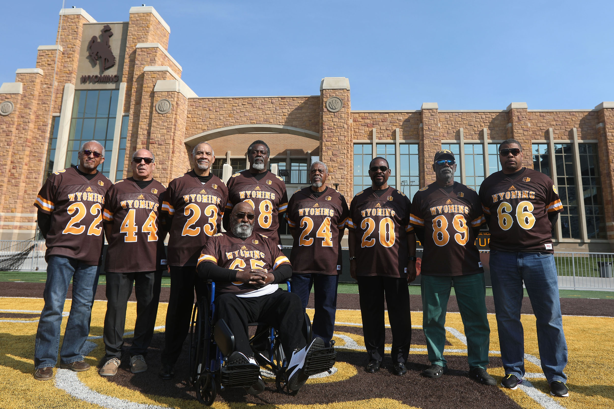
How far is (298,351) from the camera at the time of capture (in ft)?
9.02

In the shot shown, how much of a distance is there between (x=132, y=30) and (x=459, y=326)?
87.9ft

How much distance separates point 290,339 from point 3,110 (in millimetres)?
29784

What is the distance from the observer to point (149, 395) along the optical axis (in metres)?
2.96

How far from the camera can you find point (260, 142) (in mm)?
4324

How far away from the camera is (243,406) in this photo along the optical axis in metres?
2.82

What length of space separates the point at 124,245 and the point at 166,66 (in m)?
23.9

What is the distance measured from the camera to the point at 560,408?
2811 millimetres

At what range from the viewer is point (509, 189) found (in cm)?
364

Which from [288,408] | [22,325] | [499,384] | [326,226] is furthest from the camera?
[22,325]

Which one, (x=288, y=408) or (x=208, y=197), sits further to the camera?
(x=208, y=197)

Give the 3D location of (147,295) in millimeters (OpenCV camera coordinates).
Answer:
(-1661, 946, 3783)

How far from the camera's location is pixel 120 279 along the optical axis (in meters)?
3.69

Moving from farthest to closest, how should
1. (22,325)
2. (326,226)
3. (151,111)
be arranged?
(151,111) → (22,325) → (326,226)

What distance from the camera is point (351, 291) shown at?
1080 centimetres

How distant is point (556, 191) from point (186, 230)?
379 centimetres

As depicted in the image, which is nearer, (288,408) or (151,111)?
(288,408)

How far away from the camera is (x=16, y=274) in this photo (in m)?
13.7

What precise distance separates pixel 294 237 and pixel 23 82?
2864 centimetres

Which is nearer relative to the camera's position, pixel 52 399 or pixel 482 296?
pixel 52 399

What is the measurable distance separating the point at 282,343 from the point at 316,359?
33cm

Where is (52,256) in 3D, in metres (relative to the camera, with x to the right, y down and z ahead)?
(-2.46, 0.51, 3.51)

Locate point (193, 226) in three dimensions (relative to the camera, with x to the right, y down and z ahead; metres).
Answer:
(-1.17, 0.22, 3.73)
